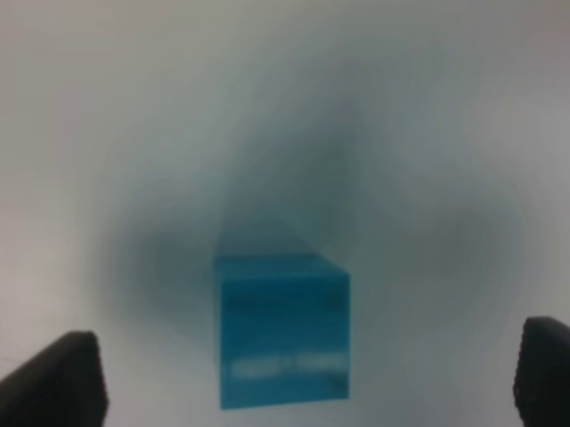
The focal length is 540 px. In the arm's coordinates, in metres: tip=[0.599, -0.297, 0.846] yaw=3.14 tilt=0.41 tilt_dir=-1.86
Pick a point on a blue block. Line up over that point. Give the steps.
Blue block: pixel (283, 307)
Spot straight below the gripper: (274, 315)
Offset right in the picture ≈ 0.003 m
Offset up in the picture ≈ 0.003 m
Picture right, in the arm's axes = (cos(yaw), sin(yaw)) = (cos(3.14), sin(3.14)) = (-1.000, 0.002)
Picture up, in the arm's axes = (-sin(yaw), cos(yaw)) = (-0.002, -1.000)
Move = offset right × picture right + offset up × picture up = 0.003 × (-1.000, 0.002) + 0.003 × (-0.002, -1.000) = (-0.003, -0.003) m
Goal = tip + move = (0.599, -0.297) + (-0.003, -0.003) = (0.596, -0.300) m
Length of the move = √((-0.003)² + (-0.003)²) = 0.004 m
Lined up before moving (within 0.02 m)? 0.004 < 0.02, so yes
